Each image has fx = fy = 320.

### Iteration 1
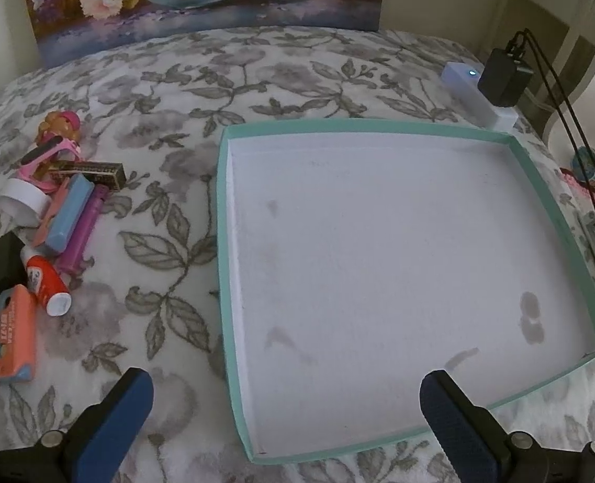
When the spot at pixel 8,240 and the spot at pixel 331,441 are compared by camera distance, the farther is the spot at pixel 8,240.

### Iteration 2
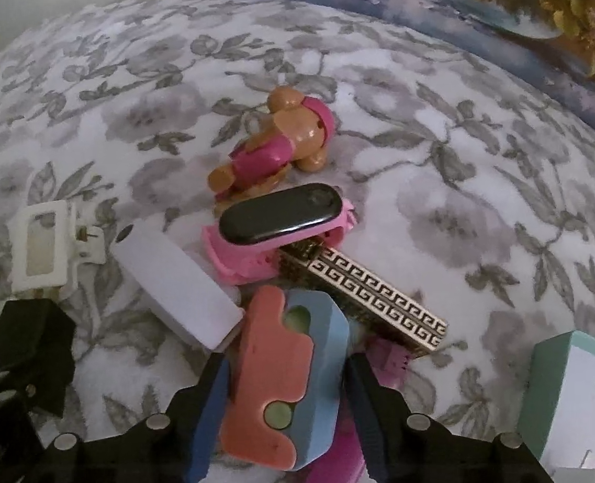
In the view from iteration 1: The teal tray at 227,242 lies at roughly 19.9 cm from the camera.
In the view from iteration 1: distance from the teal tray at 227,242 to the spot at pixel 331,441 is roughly 13.7 cm

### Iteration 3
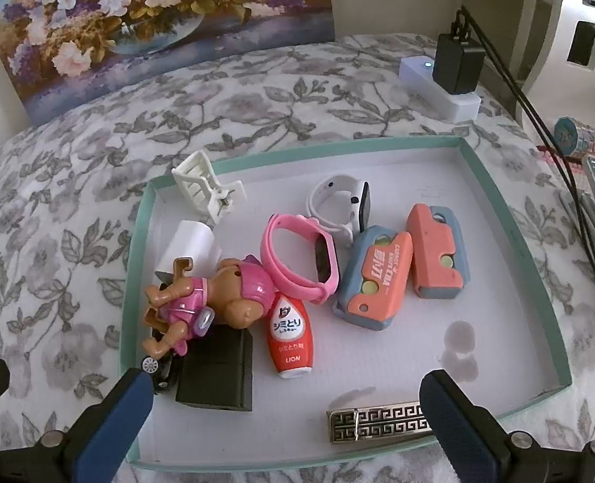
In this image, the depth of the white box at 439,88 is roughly 32.6 cm.
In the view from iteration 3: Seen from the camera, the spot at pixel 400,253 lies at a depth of 21.3 cm.
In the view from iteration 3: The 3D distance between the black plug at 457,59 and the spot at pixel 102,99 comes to 54.8 cm.
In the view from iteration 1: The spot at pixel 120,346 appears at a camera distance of 18.1 cm.
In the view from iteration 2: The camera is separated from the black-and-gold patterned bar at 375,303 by 12.6 cm.
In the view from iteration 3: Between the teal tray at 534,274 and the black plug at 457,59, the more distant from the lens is the black plug.
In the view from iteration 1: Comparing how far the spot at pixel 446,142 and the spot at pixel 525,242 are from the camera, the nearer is the spot at pixel 525,242.
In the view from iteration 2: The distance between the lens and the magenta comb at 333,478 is 10.3 cm.
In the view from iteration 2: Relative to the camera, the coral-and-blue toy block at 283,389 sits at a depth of 10.3 cm.
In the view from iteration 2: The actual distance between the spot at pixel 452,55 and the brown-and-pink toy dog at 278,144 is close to 26.6 cm.
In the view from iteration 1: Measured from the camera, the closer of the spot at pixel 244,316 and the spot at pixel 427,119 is the spot at pixel 244,316.
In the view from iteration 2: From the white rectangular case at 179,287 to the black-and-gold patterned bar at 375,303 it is 7.6 cm.
